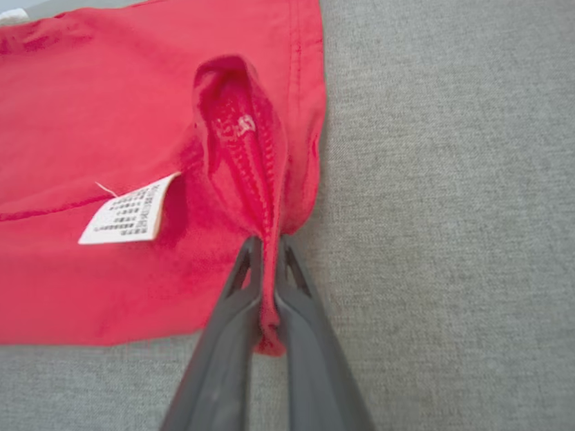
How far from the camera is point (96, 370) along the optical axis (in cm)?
13.2

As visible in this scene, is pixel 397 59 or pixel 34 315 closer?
pixel 34 315

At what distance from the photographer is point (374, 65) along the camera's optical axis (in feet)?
0.573

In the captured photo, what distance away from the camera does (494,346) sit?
10.6 centimetres

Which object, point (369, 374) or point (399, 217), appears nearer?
point (369, 374)

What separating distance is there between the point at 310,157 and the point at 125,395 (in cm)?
12.1

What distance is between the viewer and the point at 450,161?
140 mm

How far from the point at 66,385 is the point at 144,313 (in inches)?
1.70

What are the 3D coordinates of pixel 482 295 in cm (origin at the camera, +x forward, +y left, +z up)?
(11.4, -6.6, -2.7)

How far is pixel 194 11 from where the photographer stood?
0.226 m

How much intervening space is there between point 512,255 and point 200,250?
11.6 centimetres

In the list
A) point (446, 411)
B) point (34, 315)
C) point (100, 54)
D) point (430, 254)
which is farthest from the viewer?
point (100, 54)

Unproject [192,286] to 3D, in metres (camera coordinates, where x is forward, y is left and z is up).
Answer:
(0.136, 0.039, -0.029)

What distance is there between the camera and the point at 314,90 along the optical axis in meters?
0.169

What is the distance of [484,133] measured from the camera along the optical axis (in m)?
0.143

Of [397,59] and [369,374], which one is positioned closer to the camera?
[369,374]

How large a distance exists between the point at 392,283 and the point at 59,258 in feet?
0.470

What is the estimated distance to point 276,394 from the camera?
0.113 meters

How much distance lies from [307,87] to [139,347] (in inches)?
5.61

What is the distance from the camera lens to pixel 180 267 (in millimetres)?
139

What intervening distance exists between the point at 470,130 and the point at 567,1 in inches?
4.11

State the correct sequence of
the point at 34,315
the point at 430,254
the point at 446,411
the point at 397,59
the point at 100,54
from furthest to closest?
the point at 100,54, the point at 397,59, the point at 34,315, the point at 430,254, the point at 446,411

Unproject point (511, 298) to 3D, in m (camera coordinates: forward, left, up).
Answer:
(0.111, -0.075, -0.028)
